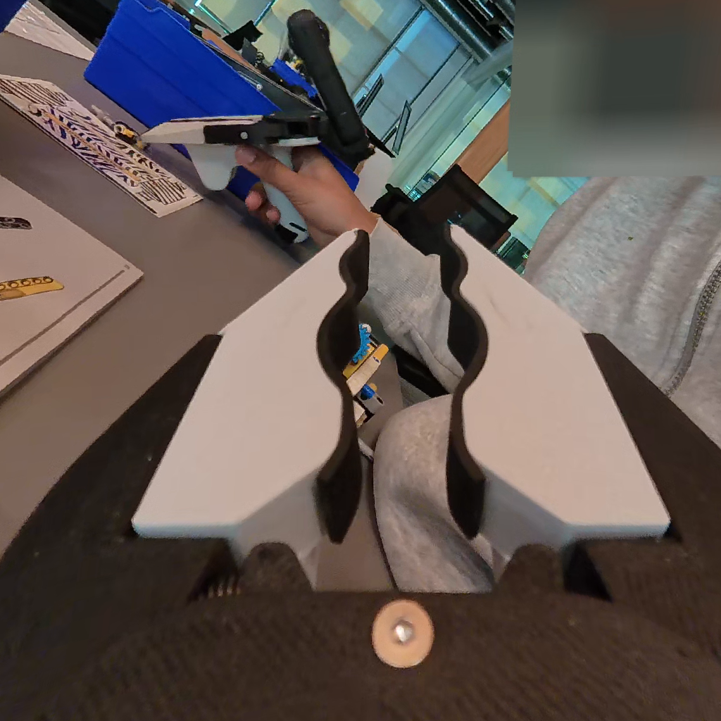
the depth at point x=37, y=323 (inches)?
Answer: 8.0 in
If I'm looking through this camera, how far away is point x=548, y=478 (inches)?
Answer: 2.8 in
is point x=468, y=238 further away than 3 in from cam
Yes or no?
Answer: yes
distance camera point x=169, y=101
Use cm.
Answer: 50.2 cm
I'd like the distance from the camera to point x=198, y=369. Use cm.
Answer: 9.1 cm
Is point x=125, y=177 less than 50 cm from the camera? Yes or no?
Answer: yes
